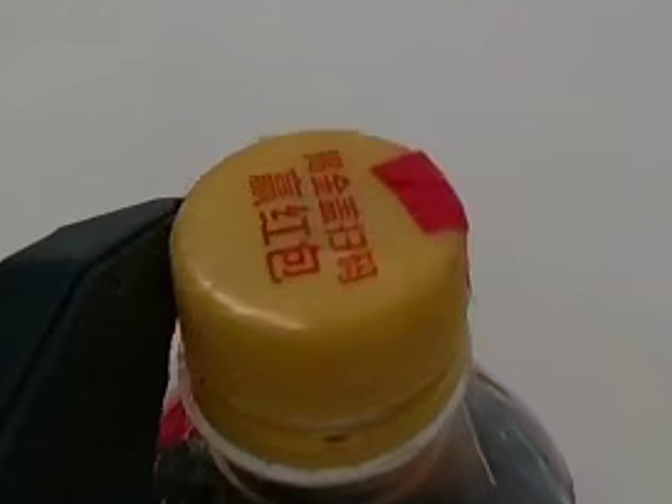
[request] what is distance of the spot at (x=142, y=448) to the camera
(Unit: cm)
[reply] Roughly 8.3 cm.
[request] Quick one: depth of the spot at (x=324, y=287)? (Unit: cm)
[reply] Roughly 8.9 cm.
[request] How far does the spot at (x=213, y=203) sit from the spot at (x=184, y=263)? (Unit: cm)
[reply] Roughly 0.6 cm.
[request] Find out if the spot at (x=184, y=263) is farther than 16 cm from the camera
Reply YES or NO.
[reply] NO.
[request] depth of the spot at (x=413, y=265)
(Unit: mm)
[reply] Roughly 90 mm.
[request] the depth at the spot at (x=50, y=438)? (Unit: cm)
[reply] Roughly 6.9 cm.
